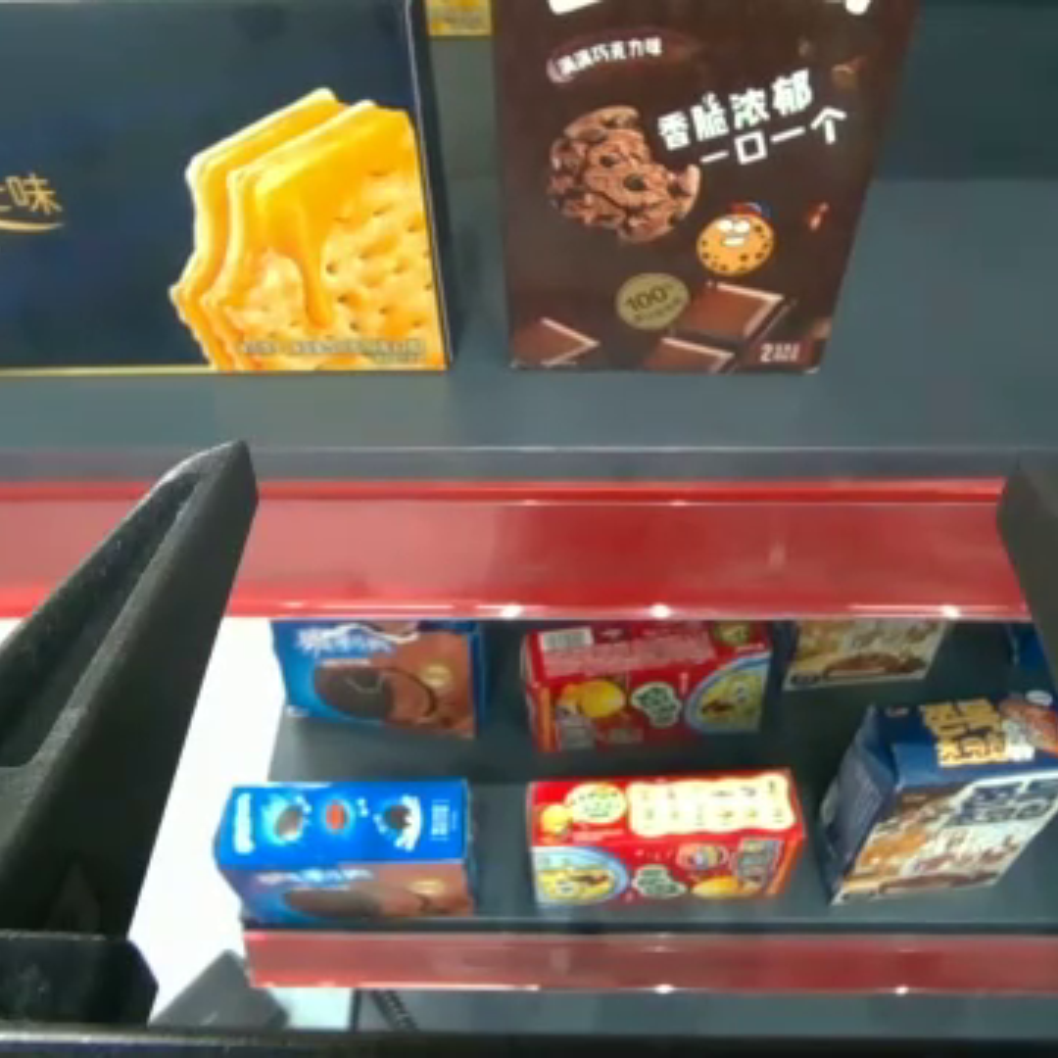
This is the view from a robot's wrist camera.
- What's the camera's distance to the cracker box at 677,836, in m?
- Around 0.533 metres.
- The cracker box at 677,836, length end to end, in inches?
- Around 5.9 inches.
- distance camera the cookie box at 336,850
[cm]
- Around 53.1 centimetres.
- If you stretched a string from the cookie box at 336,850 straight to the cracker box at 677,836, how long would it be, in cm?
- Around 19.0 centimetres.
